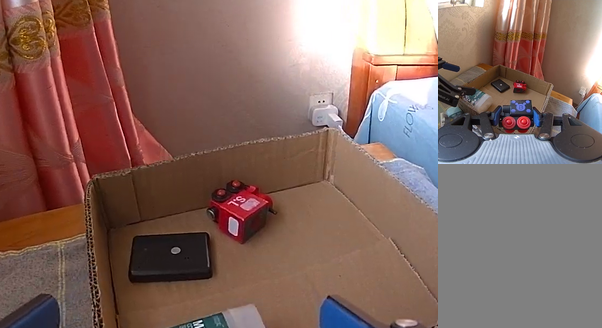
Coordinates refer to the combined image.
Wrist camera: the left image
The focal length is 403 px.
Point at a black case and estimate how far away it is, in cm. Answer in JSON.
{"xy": [170, 258], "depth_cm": 33.2}
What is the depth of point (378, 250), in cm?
32.3
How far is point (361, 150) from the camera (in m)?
0.350
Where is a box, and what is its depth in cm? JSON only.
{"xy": [366, 186], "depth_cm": 35.3}
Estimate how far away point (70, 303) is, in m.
0.324
